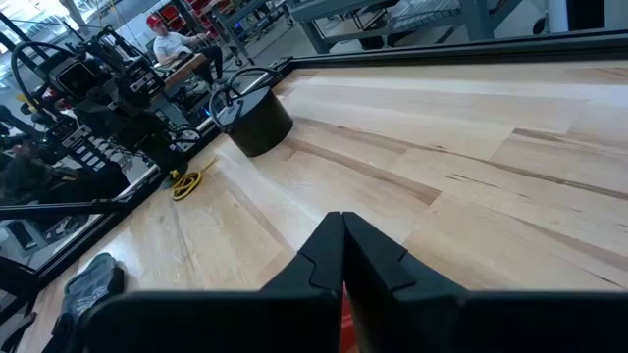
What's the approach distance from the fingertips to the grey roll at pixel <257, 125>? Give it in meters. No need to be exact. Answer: 0.40 meters
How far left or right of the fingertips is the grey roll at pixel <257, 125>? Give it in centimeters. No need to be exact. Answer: Left: 10 centimeters
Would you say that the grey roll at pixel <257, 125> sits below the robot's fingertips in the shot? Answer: No
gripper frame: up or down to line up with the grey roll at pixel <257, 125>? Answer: Down
